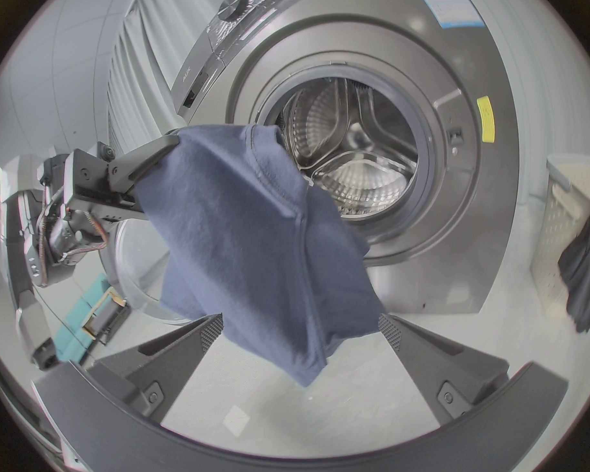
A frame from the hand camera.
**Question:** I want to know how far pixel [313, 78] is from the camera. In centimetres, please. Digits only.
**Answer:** 17.5

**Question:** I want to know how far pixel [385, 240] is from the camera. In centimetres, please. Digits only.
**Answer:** 29.0

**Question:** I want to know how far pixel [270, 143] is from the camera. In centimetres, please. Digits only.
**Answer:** 12.3

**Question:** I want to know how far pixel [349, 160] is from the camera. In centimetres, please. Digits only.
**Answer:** 50.8

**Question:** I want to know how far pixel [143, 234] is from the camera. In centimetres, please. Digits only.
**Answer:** 27.9

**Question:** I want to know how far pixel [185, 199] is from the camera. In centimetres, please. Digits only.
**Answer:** 10.7

